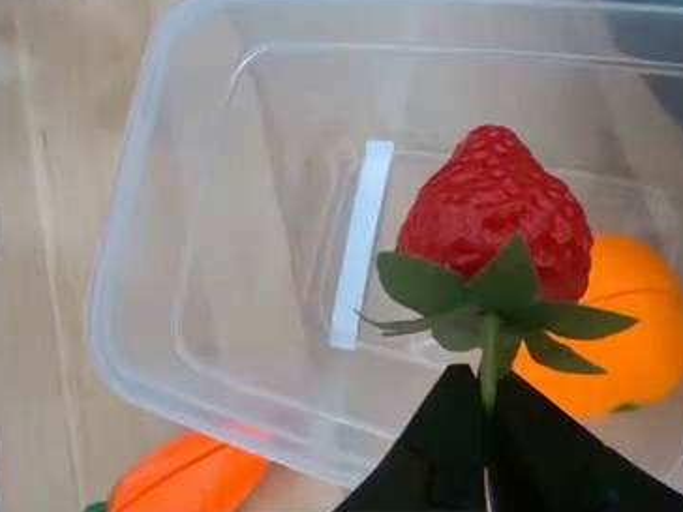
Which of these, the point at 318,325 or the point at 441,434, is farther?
the point at 318,325

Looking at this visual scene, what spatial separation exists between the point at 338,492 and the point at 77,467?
0.14 meters

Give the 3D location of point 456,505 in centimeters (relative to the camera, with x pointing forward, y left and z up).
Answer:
(5.8, -1.1, -2.5)

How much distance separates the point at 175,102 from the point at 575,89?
12.9 centimetres

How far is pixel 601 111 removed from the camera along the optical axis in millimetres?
198

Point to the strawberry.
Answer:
[485, 229]

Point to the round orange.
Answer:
[637, 329]

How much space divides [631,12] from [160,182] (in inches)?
5.10

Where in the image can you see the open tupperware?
(214, 190)

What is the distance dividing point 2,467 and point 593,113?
31.7 cm

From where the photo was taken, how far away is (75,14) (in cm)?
33.6

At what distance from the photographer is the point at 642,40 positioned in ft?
0.42

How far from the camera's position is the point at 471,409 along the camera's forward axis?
0.273 feet

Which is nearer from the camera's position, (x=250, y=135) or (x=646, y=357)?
(x=646, y=357)

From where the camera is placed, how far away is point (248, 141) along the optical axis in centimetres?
27.1

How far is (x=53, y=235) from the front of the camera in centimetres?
32.4

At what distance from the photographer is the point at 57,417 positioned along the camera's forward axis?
307mm

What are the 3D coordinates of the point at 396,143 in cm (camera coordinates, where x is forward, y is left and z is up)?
(23.5, -2.2, 4.3)

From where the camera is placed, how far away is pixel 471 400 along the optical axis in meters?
0.09

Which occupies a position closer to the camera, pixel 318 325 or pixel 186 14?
pixel 186 14
